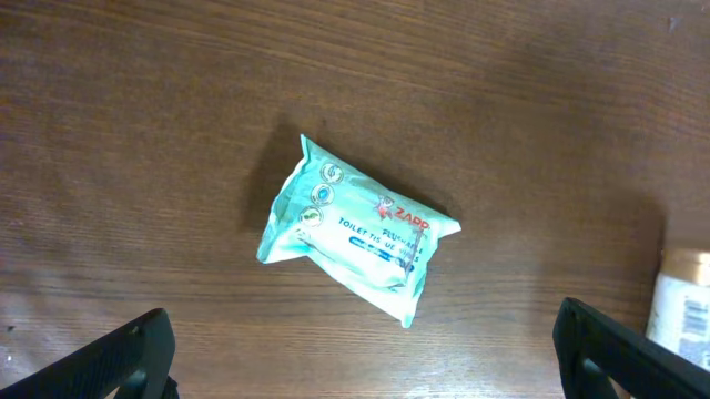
### If the frame stays fixed, which way must the picture move to put the gold cap located at (686, 262) in the centre, right or left?
Left

### Should a gripper that must stay clear of the packet located at (366, 232) avoid moving left from the gold cap located at (686, 262), as seen by the camera?
Yes

